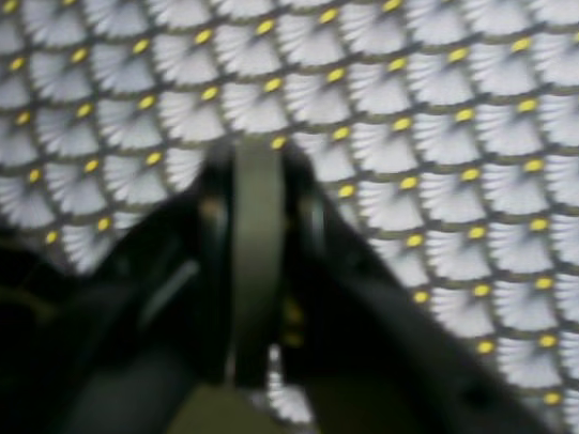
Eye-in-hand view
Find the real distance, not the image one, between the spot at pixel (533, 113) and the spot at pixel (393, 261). The direct distance between the spot at pixel (533, 113) and the spot at pixel (393, 261) works out to 0.092 metres.
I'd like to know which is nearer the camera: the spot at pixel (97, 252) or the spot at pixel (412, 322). Of the spot at pixel (97, 252) and the spot at pixel (412, 322), the camera is closer to the spot at pixel (412, 322).
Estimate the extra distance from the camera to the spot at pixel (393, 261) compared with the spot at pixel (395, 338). The spot at pixel (393, 261) sits deeper in the scene than the spot at pixel (395, 338), by 0.204 metres.
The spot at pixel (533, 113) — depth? In camera coordinates, the spot at pixel (533, 113) has a depth of 0.272 metres.
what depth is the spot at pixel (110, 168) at From the lens, the spot at pixel (110, 168) is about 0.268 metres away.
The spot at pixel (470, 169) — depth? Relative to the camera, the spot at pixel (470, 169) sits at a depth of 0.273 metres.
